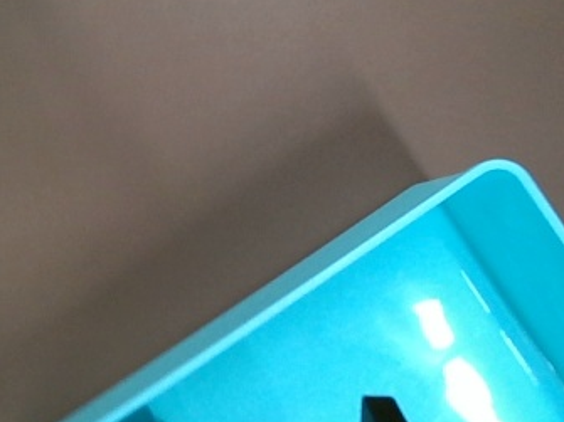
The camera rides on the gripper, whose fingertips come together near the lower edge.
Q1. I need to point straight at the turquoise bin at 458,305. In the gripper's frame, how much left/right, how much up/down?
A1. right: 14.6 centimetres, down: 3.6 centimetres

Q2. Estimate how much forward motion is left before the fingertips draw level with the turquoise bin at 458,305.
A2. 19.1 centimetres

